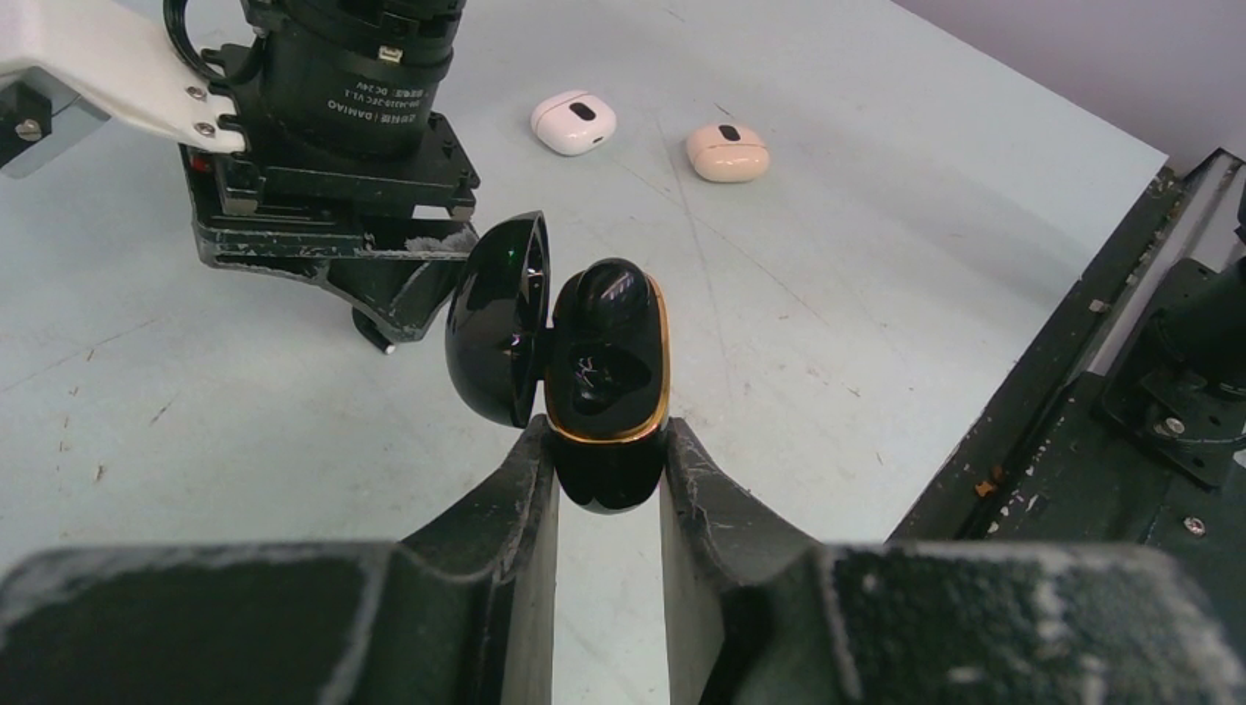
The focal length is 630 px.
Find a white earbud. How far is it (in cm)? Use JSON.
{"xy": [573, 118], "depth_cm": 40.5}
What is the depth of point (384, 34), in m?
0.192
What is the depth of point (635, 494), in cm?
12.0
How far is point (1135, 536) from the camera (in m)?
0.315
